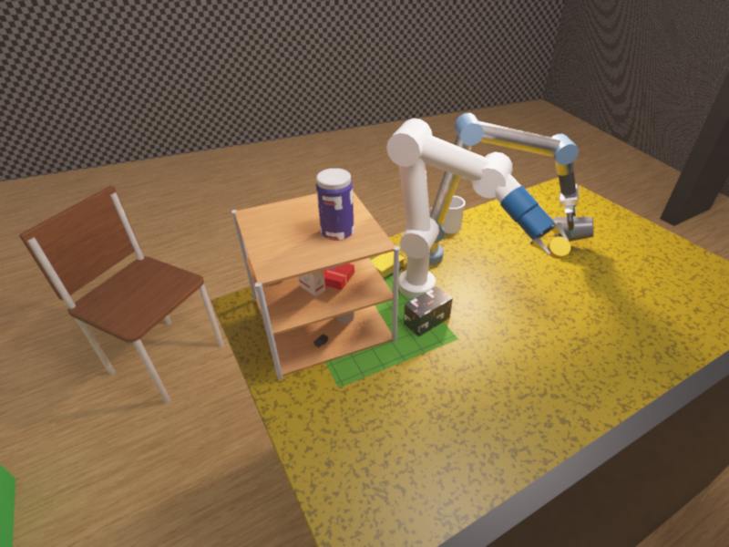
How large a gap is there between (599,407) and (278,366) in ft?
2.452

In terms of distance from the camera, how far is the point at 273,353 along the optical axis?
104.4cm

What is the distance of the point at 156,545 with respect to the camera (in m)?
1.637

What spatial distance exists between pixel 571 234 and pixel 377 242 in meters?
0.711

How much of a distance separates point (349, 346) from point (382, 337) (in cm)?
9.1

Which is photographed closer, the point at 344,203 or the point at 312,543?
the point at 344,203

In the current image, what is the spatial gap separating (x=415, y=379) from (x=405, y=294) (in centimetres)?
29.7

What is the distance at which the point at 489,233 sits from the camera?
1.560 m

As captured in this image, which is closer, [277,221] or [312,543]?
[277,221]

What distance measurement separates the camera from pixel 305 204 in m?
1.153

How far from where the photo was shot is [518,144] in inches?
47.73

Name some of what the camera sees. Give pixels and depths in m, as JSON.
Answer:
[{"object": "box", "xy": [427, 311], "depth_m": 1.167}, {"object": "cup", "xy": [580, 228], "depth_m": 1.389}, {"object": "cylinder", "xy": [559, 247], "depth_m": 1.070}, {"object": "jar", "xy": [335, 203], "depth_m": 0.958}]

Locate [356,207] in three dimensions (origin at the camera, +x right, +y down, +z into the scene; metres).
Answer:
(-0.020, -0.167, 1.136)

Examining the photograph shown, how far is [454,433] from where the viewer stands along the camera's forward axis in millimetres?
983

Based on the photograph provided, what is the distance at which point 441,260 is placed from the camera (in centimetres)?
143.9

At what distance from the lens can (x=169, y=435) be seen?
6.489ft

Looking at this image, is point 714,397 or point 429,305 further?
point 429,305

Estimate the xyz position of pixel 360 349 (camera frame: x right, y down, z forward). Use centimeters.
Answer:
(-1.1, 19.7, 116.4)
